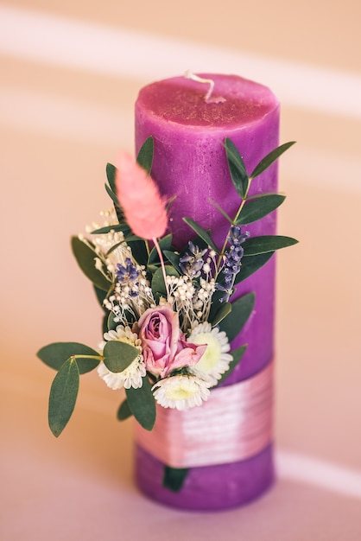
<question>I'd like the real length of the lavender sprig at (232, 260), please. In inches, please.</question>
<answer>1.4</answer>
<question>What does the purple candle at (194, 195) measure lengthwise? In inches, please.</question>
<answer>8.0</answer>
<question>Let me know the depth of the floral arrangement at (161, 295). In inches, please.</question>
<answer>25.9</answer>
